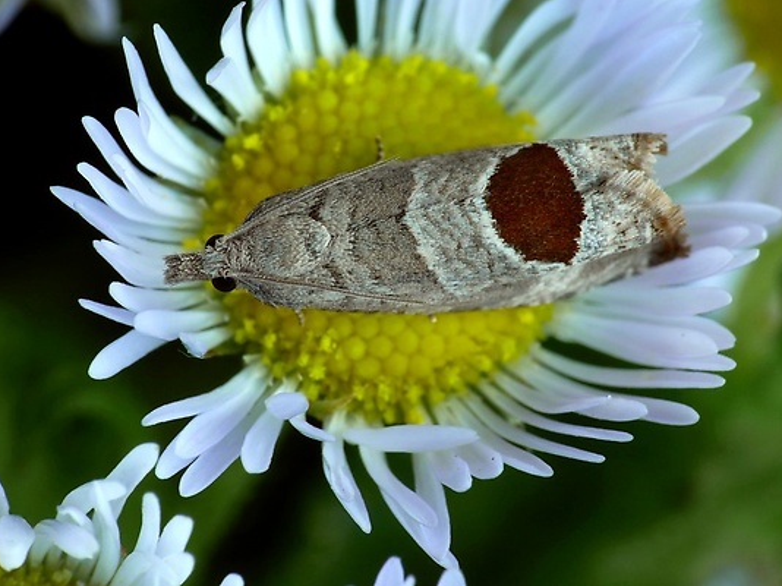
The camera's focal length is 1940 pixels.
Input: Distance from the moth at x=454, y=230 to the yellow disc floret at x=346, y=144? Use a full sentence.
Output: The distance from the yellow disc floret at x=346, y=144 to the moth at x=454, y=230 is 0.4 centimeters.
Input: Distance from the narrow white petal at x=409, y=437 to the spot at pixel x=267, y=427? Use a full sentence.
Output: The distance from the spot at pixel x=267, y=427 to the narrow white petal at x=409, y=437 is 0.3 centimeters.
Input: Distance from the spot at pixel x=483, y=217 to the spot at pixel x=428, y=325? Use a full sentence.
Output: The distance from the spot at pixel x=428, y=325 to the spot at pixel x=483, y=217 is 0.3 centimeters.
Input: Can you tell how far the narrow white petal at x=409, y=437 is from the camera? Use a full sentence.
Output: Relative to the camera, the narrow white petal at x=409, y=437 sits at a depth of 3.9 centimeters.
